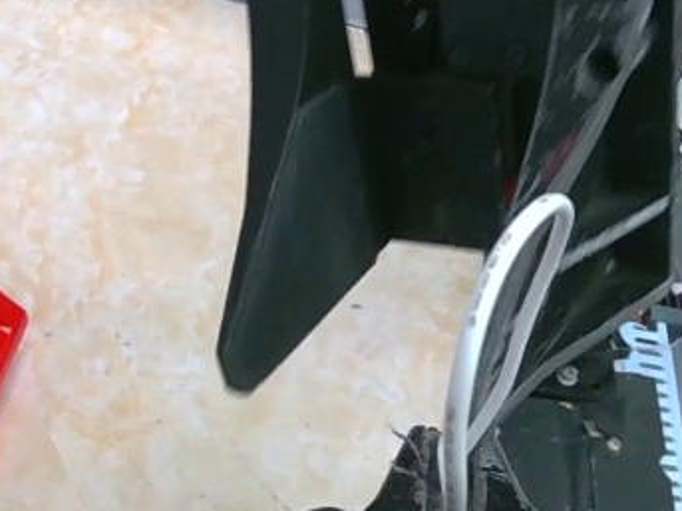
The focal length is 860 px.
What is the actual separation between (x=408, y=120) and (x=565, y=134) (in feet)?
0.22

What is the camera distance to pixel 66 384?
1.622 feet

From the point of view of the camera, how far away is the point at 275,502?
0.47 m

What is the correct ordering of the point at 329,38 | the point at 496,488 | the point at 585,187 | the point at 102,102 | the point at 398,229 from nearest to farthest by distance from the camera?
the point at 496,488, the point at 585,187, the point at 329,38, the point at 398,229, the point at 102,102

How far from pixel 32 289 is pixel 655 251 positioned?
41.4 cm

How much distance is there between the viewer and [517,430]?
0.51 m

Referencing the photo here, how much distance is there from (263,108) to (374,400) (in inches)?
12.77

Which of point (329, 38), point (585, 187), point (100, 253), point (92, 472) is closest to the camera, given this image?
point (585, 187)

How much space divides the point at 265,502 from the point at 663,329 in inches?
11.95

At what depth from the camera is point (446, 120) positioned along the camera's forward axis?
0.23 metres

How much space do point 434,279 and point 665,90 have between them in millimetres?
397

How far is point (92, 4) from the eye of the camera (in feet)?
2.30

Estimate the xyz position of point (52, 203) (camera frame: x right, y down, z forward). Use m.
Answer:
(-0.179, -0.031, 0.574)

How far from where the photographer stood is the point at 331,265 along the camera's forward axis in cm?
23.1

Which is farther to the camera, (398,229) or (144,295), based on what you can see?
(144,295)

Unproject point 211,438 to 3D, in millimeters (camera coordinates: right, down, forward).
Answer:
(-71, 103, 485)

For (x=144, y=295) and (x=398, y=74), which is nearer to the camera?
(x=398, y=74)

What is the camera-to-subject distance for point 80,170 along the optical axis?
0.59 meters

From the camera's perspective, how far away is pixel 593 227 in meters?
0.19

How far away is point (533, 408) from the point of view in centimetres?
52.4

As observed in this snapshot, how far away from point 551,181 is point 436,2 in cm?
8.0

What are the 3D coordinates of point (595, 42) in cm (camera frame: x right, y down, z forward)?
(5.3, -4.4, 17.7)

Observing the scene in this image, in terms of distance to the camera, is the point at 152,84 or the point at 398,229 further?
the point at 152,84
